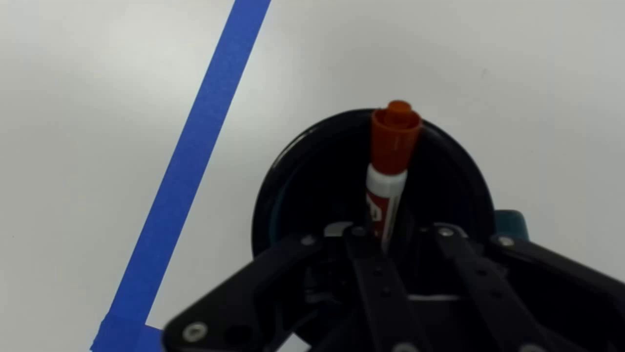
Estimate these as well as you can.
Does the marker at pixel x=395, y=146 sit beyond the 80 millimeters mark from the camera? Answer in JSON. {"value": true}
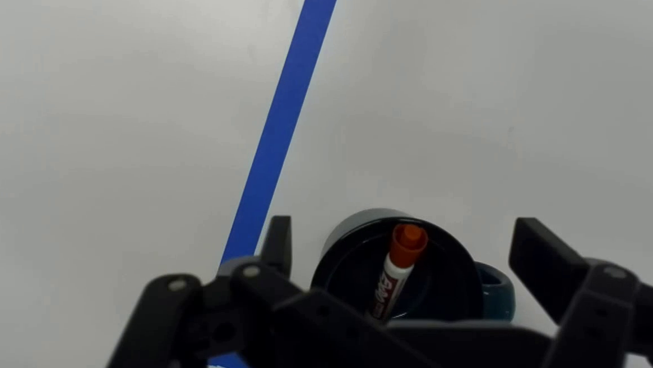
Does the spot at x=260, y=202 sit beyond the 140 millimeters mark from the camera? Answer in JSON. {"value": true}
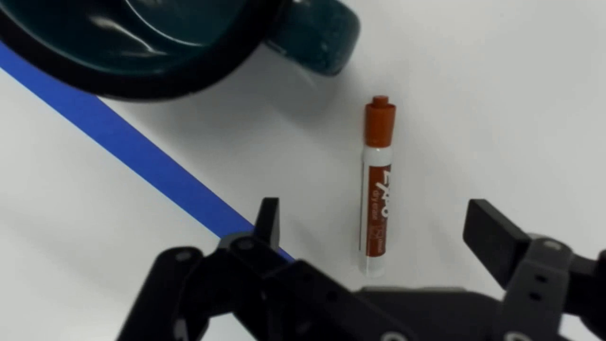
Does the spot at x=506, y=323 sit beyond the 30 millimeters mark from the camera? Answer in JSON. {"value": true}
